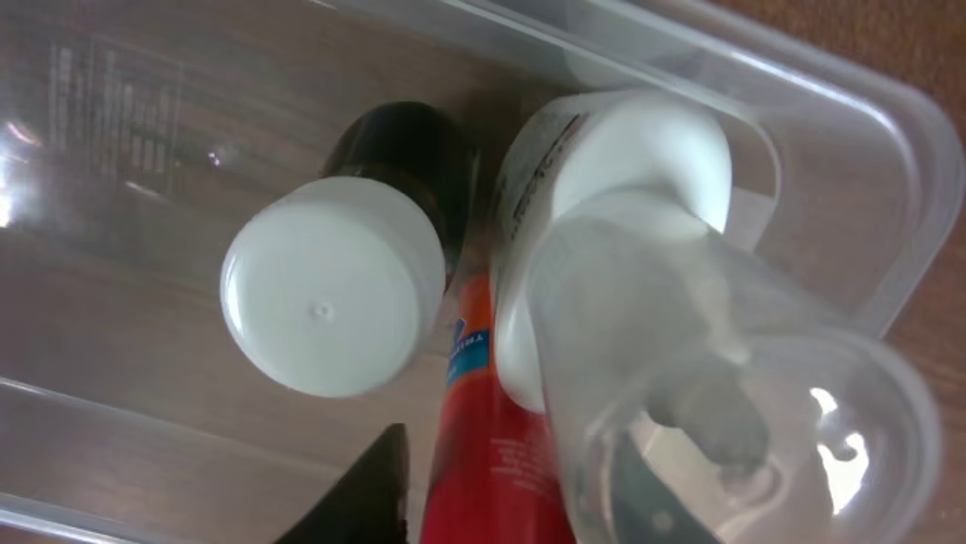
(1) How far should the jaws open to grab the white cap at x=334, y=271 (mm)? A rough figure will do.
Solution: 32
